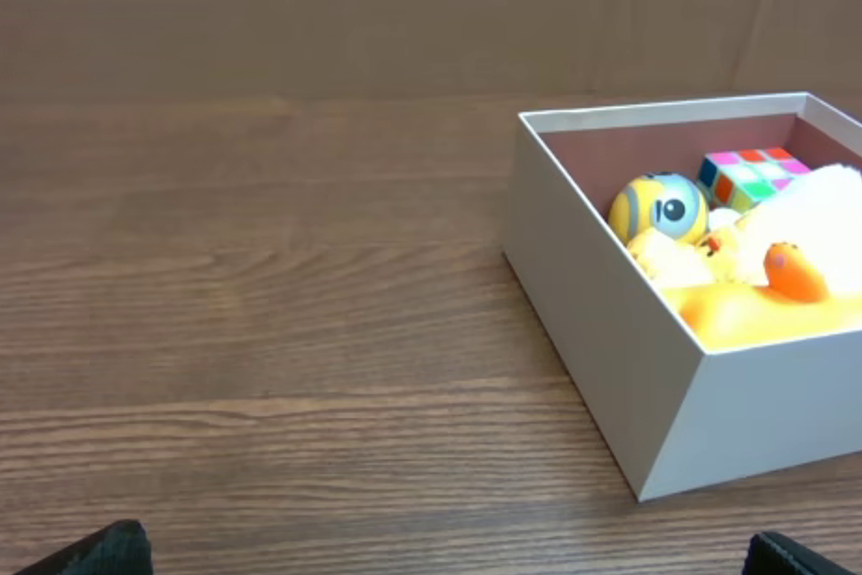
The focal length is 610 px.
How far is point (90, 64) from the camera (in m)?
0.527
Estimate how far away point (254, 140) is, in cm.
49.6
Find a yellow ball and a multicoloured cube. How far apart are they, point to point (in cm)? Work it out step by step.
Yellow ball: at (661, 198), depth ≈ 34.5 cm
Multicoloured cube: at (743, 178), depth ≈ 35.5 cm
Difference across the image ≈ 5.5 cm
Depth difference = 35.5 - 34.5 = 1.0 cm
Distance = √(difference across the image² + depth difference²) = √(5.5² + 1.0²) = 5.6 cm
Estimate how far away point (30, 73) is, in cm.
52.6
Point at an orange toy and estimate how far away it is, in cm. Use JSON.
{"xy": [739, 316], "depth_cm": 25.9}
